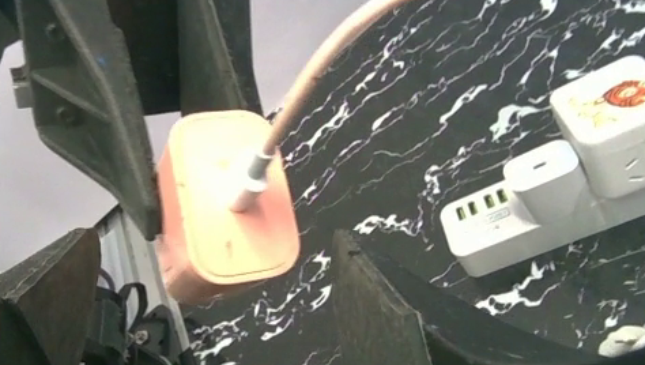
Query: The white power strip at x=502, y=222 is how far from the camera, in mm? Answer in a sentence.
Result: The distance from the camera to the white power strip at x=502, y=222 is 431 millimeters.
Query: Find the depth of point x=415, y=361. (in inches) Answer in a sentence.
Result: Point x=415, y=361 is at a depth of 3 inches.
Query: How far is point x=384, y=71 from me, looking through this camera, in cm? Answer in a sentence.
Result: Point x=384, y=71 appears at a camera distance of 65 centimeters.
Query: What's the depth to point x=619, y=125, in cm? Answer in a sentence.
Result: The range from the camera to point x=619, y=125 is 36 centimeters.
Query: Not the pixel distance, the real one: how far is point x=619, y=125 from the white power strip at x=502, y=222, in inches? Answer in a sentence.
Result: Measured point to point, point x=619, y=125 and the white power strip at x=502, y=222 are 4 inches apart.
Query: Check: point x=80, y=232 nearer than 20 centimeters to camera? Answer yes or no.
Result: yes
